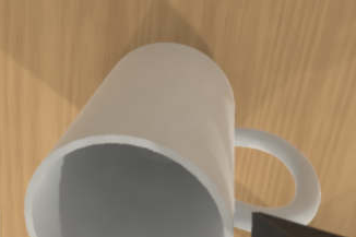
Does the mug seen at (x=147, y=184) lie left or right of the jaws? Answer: right
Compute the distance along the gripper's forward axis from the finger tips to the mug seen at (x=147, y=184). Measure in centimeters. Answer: about 9.9 cm
